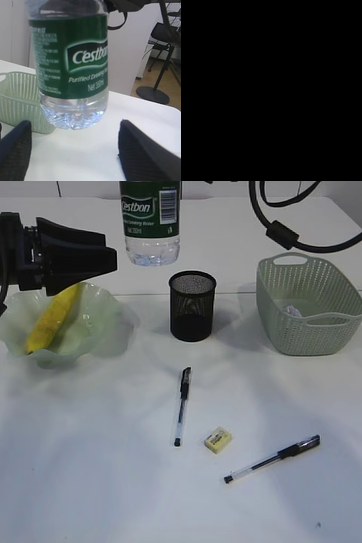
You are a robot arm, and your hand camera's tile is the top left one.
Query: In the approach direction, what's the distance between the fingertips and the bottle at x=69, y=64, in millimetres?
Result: 16
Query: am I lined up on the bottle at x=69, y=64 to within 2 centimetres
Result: No
